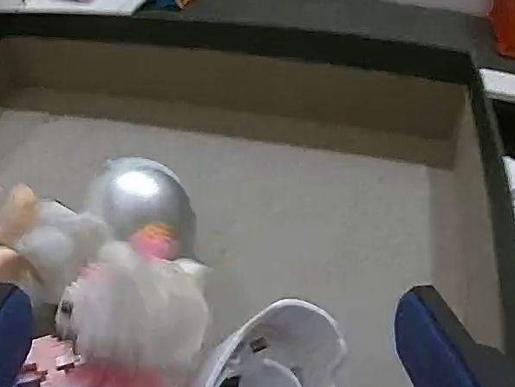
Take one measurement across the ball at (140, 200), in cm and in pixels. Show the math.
True size ≈ 3.5 cm
Edge pixels: (90, 187), (194, 215)
Size in pixels = √((194 − 90)² + (215 − 187)²) = 108 px
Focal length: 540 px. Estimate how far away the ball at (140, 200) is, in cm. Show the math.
Distance = focal length × true size ÷ size in pixels = 540 × 3.5 ÷ 108 = 17.5 cm
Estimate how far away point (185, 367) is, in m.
0.135
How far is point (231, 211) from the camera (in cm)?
23.4
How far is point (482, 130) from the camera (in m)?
0.201
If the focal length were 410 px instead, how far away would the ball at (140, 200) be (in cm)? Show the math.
Distance = focal length × true size ÷ size in pixels = 410 × 3.5 ÷ 108 = 13.3 cm
